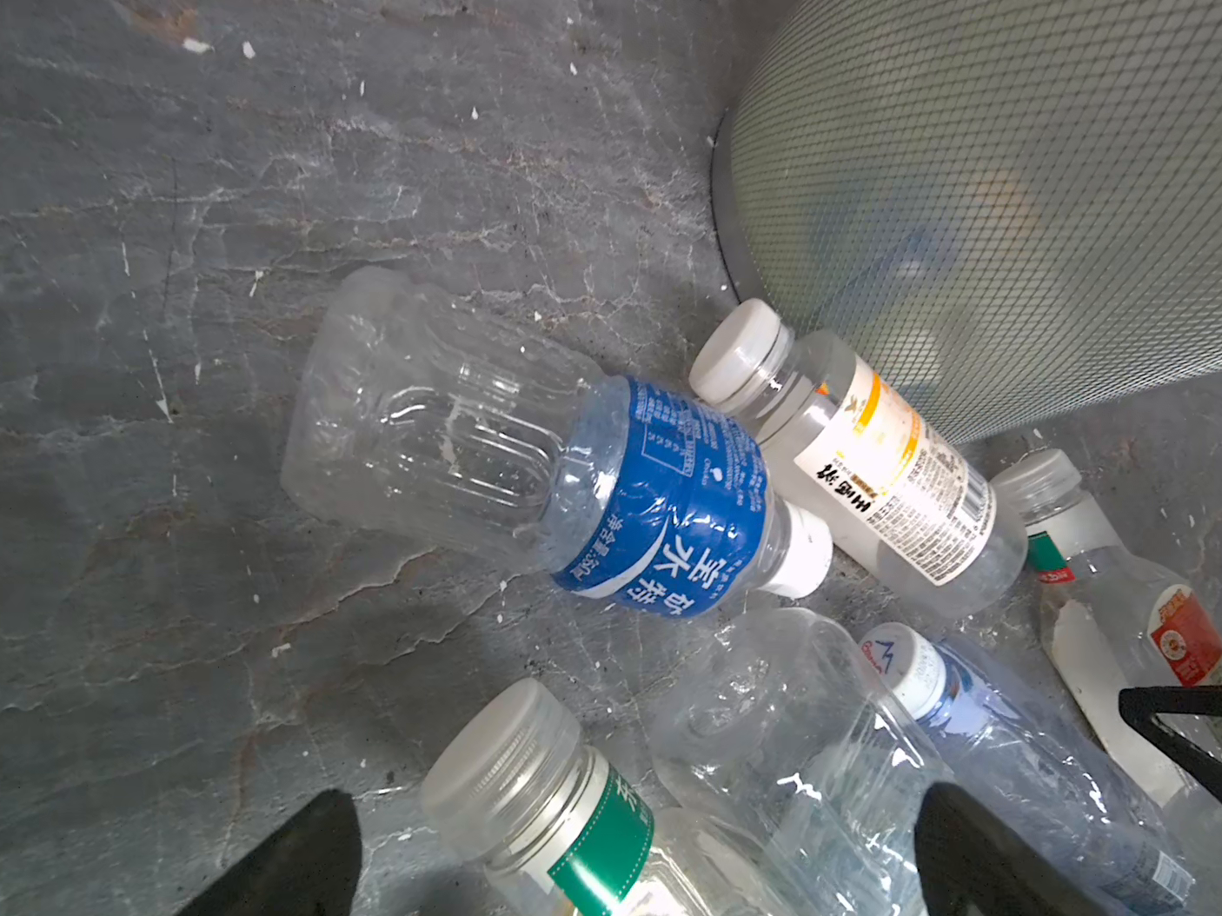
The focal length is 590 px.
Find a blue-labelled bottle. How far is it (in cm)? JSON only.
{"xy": [465, 436], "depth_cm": 13.5}
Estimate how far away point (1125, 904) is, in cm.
24.6
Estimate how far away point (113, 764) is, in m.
0.14
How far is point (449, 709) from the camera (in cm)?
17.6
